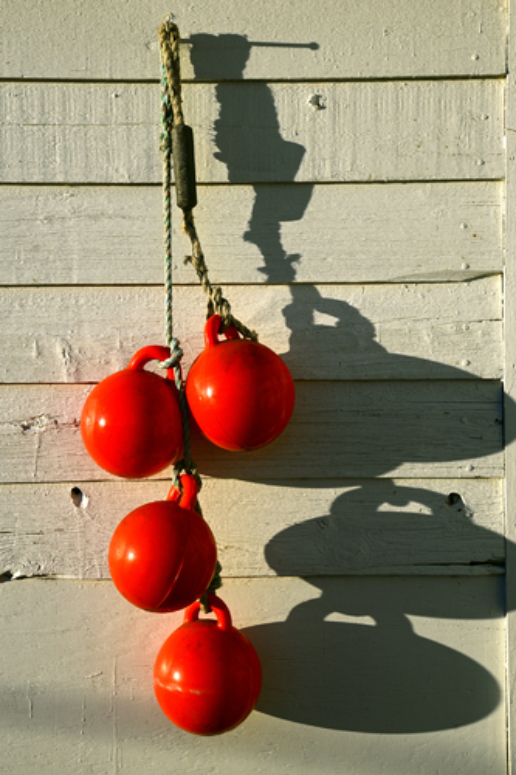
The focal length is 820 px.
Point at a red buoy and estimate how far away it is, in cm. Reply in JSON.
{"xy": [206, 673], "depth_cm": 111.1}
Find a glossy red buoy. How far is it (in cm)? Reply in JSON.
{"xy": [239, 391], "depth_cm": 111.4}
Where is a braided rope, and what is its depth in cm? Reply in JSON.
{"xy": [169, 318], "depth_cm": 120.6}
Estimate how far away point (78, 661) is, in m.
1.277
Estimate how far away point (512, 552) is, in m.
1.277
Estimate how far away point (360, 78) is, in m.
1.259
